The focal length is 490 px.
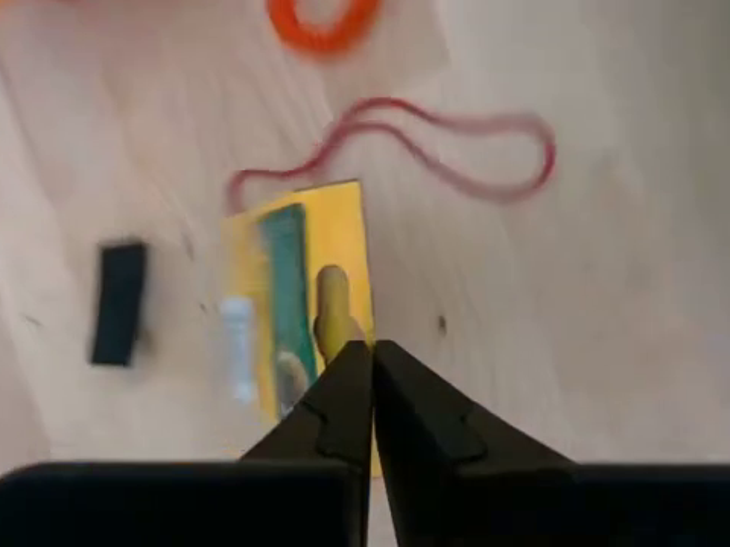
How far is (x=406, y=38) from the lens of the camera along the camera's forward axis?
19.6cm

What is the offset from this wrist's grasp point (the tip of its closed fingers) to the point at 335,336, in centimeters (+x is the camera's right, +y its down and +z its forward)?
(-0.8, -0.3, 1.5)

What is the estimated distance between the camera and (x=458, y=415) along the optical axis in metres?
0.071

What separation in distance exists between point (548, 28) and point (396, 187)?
0.080 meters

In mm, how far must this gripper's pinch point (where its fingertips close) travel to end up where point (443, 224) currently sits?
102

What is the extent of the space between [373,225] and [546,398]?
0.315 ft

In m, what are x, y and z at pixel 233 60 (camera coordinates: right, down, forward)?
(-0.057, -0.092, 0.207)

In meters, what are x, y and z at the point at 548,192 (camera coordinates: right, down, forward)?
(0.069, -0.031, 0.192)

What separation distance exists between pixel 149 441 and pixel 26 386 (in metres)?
0.074

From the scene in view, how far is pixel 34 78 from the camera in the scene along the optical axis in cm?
22.2

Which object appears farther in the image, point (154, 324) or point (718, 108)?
point (154, 324)

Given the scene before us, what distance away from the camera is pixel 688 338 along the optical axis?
18.8cm

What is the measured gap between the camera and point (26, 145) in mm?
225

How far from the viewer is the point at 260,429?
0.217 meters

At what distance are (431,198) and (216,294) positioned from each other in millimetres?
102

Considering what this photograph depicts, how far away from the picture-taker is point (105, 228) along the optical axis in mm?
222

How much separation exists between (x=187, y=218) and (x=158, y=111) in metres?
0.050

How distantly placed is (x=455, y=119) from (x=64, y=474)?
18.7cm

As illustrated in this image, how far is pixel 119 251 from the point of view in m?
0.218

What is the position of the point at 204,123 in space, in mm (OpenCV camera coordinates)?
(-71, -66, 211)

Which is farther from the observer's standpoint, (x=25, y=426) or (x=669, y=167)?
(x=25, y=426)

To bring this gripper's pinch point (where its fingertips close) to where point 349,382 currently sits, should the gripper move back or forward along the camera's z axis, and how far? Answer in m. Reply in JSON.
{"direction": "back", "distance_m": 0.028}

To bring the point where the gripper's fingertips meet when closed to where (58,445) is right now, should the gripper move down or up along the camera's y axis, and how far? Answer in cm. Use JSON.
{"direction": "down", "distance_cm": 6.9}

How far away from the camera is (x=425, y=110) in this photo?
0.197m
